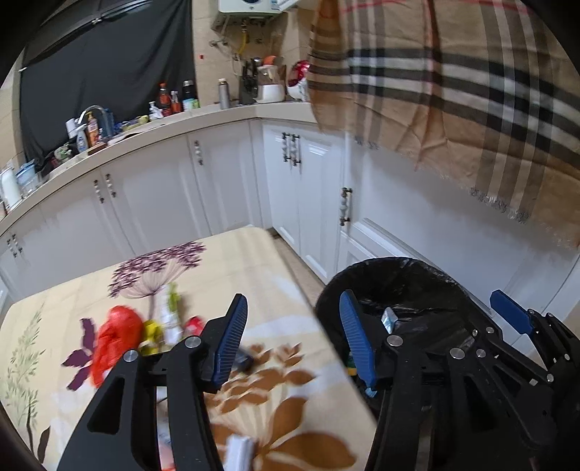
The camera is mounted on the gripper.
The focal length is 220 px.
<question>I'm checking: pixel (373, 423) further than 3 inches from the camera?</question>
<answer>yes</answer>
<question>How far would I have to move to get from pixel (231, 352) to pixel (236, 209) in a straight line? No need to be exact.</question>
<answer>about 43 inches</answer>
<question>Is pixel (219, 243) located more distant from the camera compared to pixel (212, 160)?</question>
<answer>no</answer>
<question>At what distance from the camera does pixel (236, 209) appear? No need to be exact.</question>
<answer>about 44 inches</answer>
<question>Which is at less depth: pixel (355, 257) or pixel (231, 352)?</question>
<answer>pixel (231, 352)</answer>
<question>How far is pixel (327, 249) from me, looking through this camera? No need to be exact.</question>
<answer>about 31 inches</answer>
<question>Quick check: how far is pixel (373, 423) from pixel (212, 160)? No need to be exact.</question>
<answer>about 41 inches</answer>
